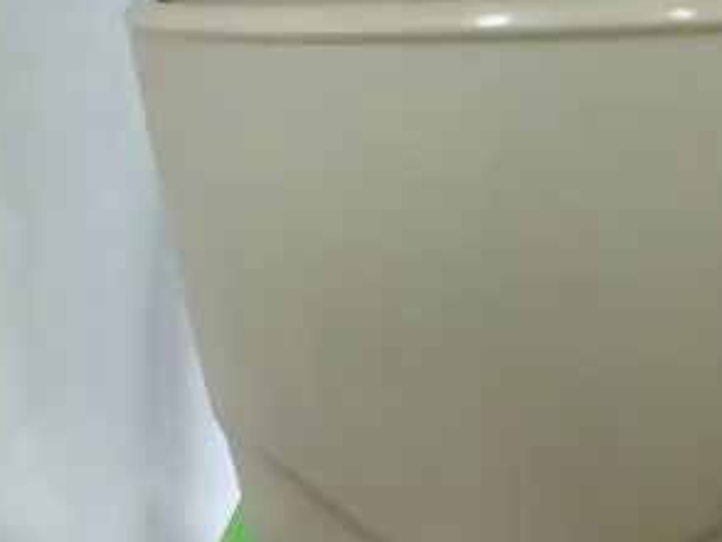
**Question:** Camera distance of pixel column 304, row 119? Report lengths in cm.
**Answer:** It's roughly 6.8 cm from the lens.

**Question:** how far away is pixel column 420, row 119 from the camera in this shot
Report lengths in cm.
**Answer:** The depth is 6.4 cm.

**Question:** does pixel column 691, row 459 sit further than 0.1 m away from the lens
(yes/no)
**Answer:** no

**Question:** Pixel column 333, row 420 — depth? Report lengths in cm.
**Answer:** It's about 8.2 cm away.

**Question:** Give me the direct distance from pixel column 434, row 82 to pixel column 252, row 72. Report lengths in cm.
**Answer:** They're about 1.5 cm apart.

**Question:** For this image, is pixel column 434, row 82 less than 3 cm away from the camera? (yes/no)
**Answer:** no

